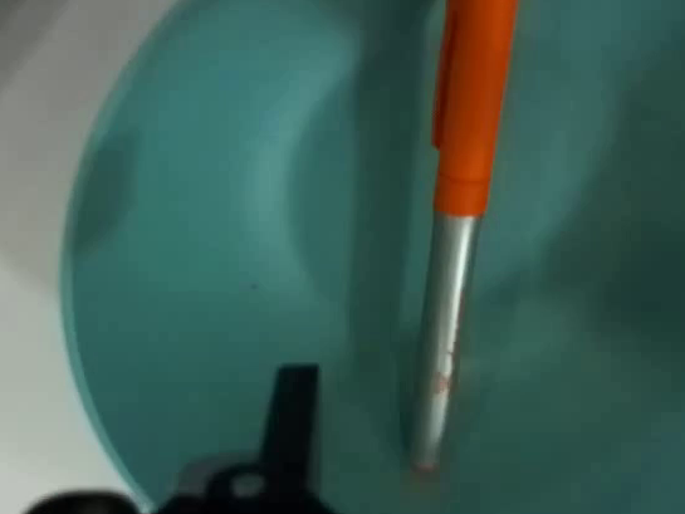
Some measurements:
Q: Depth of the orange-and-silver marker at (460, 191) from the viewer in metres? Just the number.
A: 0.212
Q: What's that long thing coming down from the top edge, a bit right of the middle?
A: It's a pen or marker.
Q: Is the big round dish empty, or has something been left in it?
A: It isn't empty; something has been left in it.
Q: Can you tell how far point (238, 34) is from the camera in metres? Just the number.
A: 0.197
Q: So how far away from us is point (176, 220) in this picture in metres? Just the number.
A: 0.215
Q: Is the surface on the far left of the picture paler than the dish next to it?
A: Yes, it's paler.
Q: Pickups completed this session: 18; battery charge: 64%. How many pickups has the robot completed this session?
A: 18 pickups
